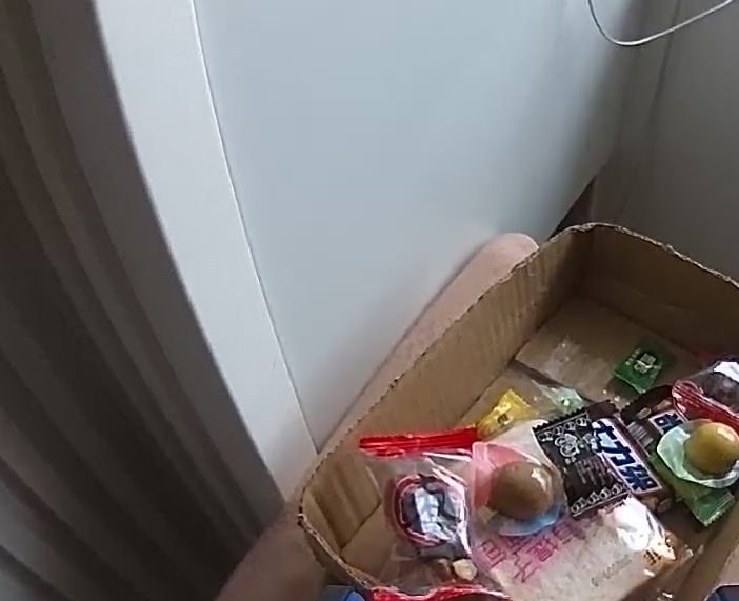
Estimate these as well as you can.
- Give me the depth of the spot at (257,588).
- 0.31 m
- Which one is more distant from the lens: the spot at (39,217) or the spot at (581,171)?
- The spot at (581,171)
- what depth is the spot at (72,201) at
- 0.24 m
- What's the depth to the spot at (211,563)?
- 0.53 m
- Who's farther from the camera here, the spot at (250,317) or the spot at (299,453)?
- The spot at (299,453)
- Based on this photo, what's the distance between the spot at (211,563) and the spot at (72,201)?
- 0.39 m
